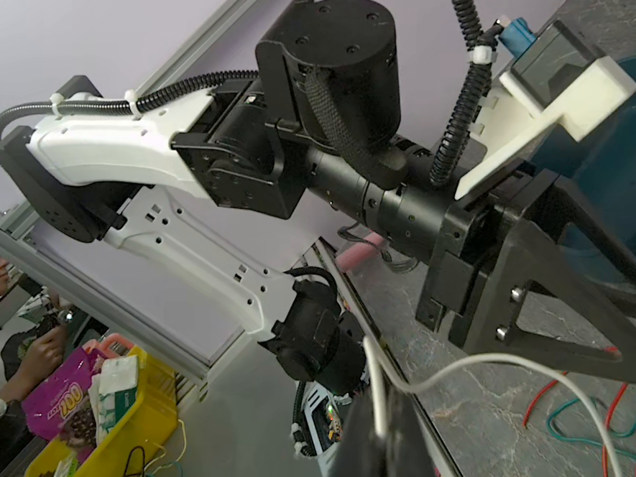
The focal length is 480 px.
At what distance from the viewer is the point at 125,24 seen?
710 millimetres

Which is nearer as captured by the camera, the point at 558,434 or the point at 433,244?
the point at 433,244

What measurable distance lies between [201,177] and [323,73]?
5.49 inches

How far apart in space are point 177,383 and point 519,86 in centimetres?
89.4

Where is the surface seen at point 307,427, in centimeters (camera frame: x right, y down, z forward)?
(-0.7, 21.3, 65.9)

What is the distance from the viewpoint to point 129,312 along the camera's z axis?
2.847 feet

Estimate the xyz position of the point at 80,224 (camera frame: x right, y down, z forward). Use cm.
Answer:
(-20.6, -1.7, 46.3)

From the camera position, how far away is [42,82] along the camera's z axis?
28.32 inches

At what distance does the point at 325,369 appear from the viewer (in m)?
0.59

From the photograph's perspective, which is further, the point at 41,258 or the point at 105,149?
the point at 41,258

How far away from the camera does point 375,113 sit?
9.30 inches

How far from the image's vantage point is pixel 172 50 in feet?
2.42

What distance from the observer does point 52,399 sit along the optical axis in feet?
3.11

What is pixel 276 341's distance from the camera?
1.817 feet

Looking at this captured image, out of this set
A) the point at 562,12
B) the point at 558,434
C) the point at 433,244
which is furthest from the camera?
the point at 562,12

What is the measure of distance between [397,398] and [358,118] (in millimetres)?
162

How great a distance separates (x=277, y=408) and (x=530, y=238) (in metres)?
0.58

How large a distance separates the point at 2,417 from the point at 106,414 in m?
0.57

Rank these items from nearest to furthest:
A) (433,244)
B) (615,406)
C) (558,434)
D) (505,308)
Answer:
1. (505,308)
2. (433,244)
3. (615,406)
4. (558,434)

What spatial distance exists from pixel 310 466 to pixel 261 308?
1.493 feet

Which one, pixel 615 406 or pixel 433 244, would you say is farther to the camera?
pixel 615 406

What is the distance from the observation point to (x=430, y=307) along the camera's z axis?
24.5 cm

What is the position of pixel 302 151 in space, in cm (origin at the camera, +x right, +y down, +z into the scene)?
(-0.8, -5.1, 29.6)
